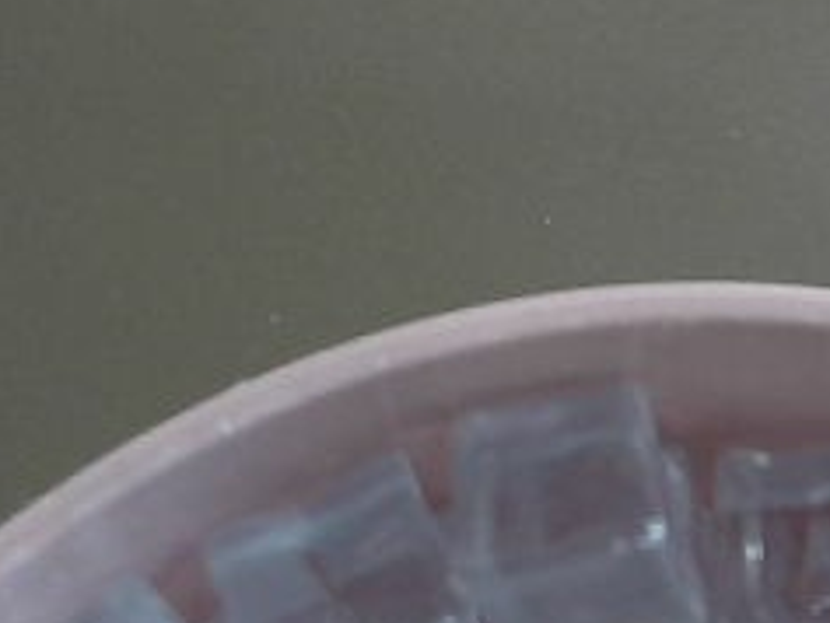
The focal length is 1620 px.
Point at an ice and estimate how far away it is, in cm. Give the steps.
Position in the image: (569, 526)
Edges: (453, 555), (691, 514)
Span in the image = sqrt((691 - 453)^2 + (555 - 514)^2) = 242 px
Actual span ≈ 2.5 cm
Distance from the camera = focal length * actual span / span in the image = 1620 * 2.5 / 242 = 16.7 cm
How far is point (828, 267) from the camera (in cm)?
24.8
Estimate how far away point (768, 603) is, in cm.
18.0
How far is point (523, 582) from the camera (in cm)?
16.9
